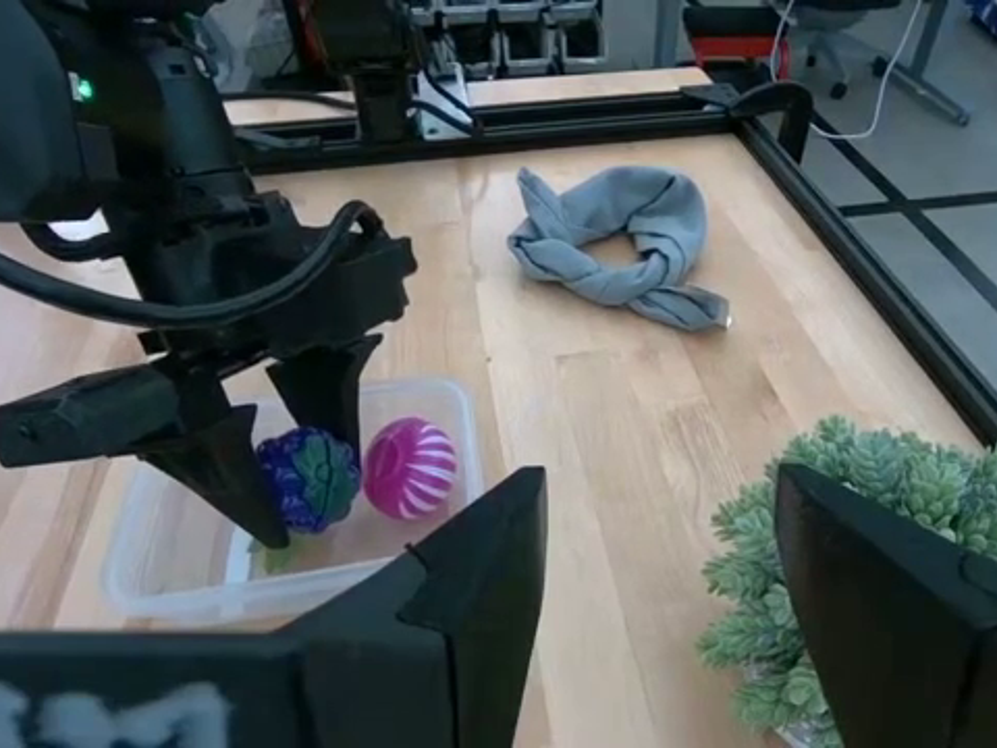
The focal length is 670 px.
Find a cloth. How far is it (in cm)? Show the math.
Location: (640, 200)
Edges: (509, 248), (701, 248)
Span in pixels = 701 - 509 = 192 px
Actual span ≈ 15.1 cm
Distance = focal length * actual span / span in pixels = 670 * 15.1 / 192 = 52.7 cm
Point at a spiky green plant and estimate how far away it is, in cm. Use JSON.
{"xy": [968, 495], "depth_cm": 24.2}
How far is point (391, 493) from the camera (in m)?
0.35
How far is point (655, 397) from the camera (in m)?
0.45
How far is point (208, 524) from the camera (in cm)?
37.3
